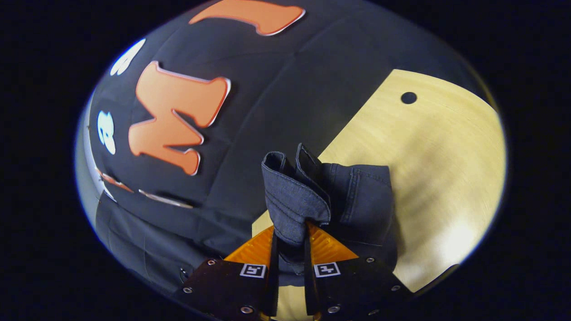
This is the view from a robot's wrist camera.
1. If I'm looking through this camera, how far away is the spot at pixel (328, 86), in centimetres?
33.0 centimetres.
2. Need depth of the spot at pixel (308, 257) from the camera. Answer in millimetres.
77 millimetres.
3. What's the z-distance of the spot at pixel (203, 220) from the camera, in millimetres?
683 millimetres.
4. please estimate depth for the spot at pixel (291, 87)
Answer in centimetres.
31.5 centimetres.
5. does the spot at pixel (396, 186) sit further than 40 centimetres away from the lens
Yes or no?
No.
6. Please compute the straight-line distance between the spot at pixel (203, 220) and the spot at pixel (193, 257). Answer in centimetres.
36.2 centimetres.
